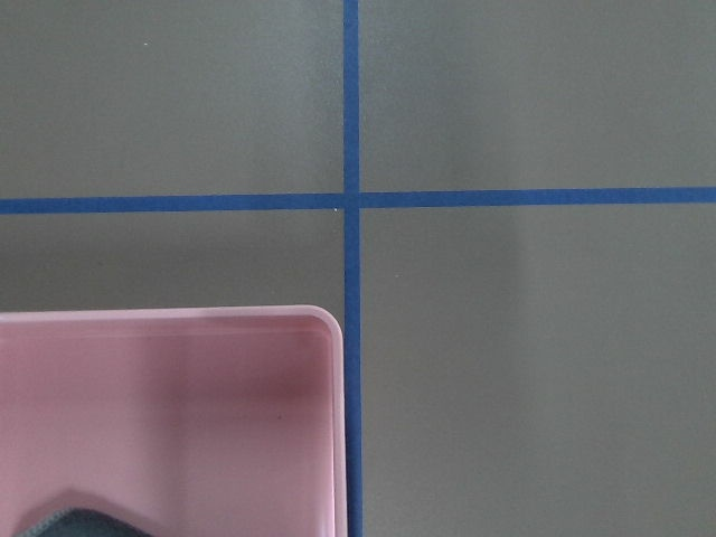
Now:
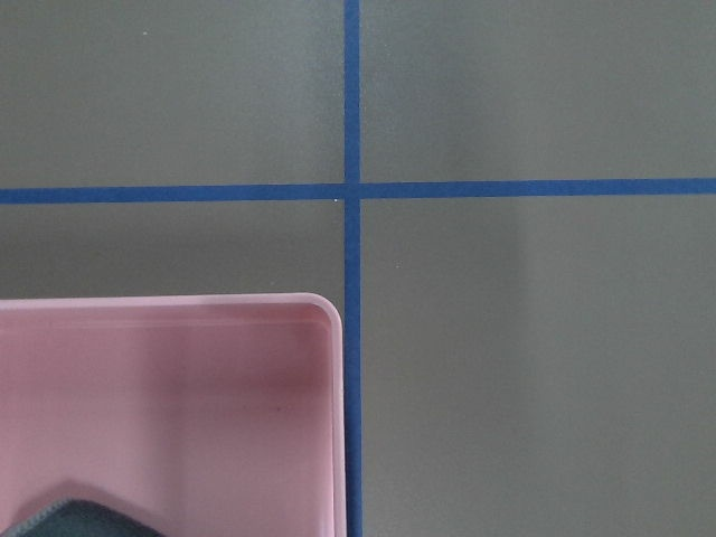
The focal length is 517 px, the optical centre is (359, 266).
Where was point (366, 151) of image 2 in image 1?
[365, 161]
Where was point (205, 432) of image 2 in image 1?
[206, 441]
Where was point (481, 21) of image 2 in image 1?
[479, 32]
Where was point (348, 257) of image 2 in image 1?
[348, 266]
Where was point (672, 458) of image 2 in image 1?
[670, 464]
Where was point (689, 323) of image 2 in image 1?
[686, 331]
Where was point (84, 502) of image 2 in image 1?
[86, 511]
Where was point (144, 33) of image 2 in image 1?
[145, 43]
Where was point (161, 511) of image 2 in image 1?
[163, 520]
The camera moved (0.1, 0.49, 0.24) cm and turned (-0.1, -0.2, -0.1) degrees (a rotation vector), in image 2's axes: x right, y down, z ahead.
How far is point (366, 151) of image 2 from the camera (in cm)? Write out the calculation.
Match in image 1: (365, 161)
Lens distortion: small
Corrected for the turn = (365, 161) rotated by (0.1, 0.2, 0.1) degrees = (367, 160)
Disparity in y = 160 - 151 = 9 px, too small to triangulate
Depth by eye ≈ 33.3 cm
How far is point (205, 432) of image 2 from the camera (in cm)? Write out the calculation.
Match in image 1: (206, 441)
Lens distortion: small
Corrected for the turn = (206, 441) rotated by (0.1, 0.2, 0.1) degrees = (208, 440)
Disparity in y = 440 - 432 = 8 px, too small to triangulate
Depth by eye ≈ 31.2 cm
